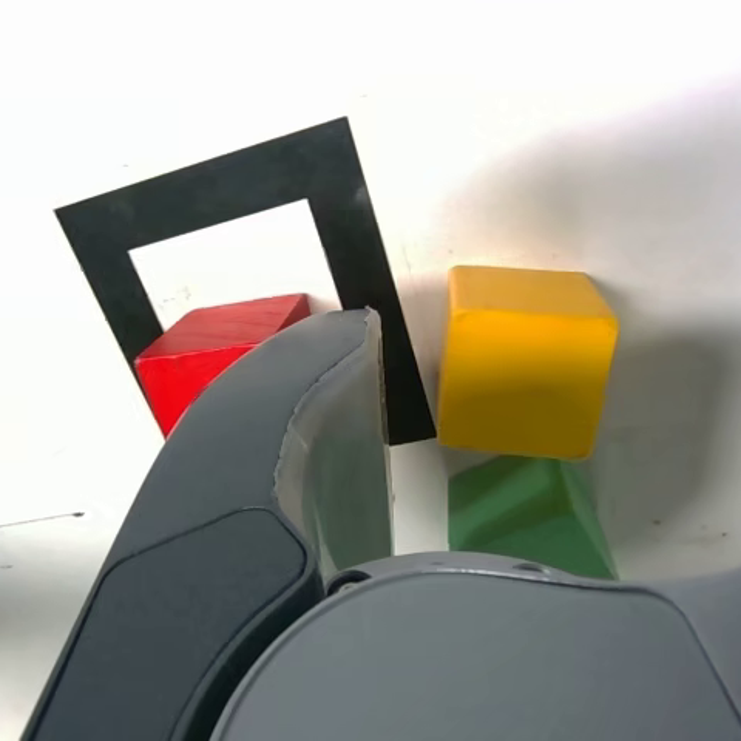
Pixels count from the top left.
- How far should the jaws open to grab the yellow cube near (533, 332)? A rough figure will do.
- 4cm
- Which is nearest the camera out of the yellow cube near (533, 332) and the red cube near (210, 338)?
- the yellow cube
